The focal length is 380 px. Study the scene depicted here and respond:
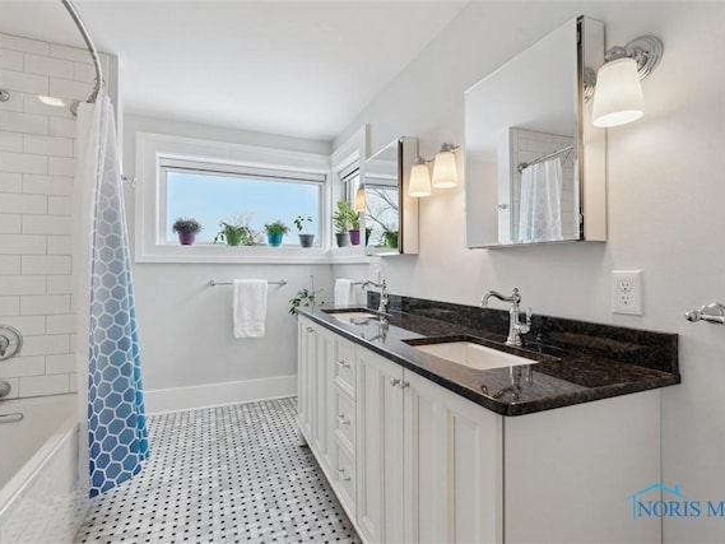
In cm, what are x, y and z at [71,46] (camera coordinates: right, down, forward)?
(-157, -122, 205)

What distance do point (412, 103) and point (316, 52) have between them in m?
0.59

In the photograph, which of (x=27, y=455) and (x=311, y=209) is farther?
(x=311, y=209)

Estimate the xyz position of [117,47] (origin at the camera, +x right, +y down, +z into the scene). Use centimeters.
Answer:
(-131, -120, 202)

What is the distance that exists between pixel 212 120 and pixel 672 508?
3329 mm

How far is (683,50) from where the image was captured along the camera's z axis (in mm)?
948

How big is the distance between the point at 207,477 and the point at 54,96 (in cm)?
219

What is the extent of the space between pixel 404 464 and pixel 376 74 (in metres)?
2.12

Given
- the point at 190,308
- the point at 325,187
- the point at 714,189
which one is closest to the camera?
the point at 714,189

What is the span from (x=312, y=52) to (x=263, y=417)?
2.47 metres

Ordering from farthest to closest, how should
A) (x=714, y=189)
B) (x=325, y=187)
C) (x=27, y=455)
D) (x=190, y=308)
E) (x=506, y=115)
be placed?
(x=325, y=187), (x=190, y=308), (x=27, y=455), (x=506, y=115), (x=714, y=189)

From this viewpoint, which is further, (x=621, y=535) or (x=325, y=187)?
(x=325, y=187)

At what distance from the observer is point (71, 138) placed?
2051 mm

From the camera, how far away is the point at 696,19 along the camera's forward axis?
923 mm

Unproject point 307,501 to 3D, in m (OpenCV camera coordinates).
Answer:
(-0.26, 1.09, 1.81)

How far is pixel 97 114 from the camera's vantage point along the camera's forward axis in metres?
1.82

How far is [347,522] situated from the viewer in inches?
65.5

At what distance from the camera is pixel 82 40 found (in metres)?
2.01

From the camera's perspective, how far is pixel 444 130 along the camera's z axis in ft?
6.23

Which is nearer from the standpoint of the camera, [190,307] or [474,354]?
[474,354]

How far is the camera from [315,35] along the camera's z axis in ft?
6.26

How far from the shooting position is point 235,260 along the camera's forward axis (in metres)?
3.14

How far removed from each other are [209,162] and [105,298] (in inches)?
68.5
